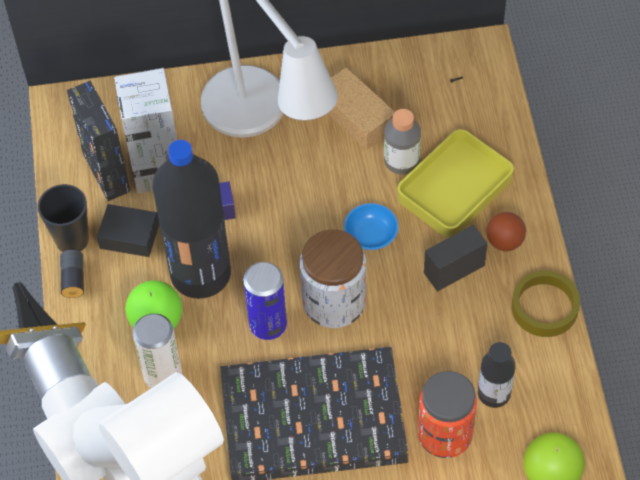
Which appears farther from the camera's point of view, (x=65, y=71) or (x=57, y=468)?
(x=65, y=71)

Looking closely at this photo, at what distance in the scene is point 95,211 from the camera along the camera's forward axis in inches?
97.33

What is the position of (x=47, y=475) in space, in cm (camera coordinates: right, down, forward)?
(-50.3, 43.5, 311.6)

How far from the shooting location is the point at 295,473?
2240mm

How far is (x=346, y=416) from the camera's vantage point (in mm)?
2260

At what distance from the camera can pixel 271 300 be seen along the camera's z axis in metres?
2.257

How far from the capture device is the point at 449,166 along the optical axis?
2495mm

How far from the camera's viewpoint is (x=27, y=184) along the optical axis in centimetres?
345.1

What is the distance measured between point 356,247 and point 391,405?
21.8 cm

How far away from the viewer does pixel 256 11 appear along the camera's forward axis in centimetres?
260.9

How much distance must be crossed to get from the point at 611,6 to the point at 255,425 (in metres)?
1.744

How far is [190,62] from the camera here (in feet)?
8.837

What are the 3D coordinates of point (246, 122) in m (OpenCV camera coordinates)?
(-0.110, -0.176, 2.526)

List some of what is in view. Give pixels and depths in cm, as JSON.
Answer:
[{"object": "box", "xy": [128, 230], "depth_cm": 241.4}]

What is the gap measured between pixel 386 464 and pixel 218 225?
0.391 metres

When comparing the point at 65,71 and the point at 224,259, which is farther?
the point at 65,71

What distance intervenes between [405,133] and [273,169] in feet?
0.702

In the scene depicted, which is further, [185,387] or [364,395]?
[364,395]
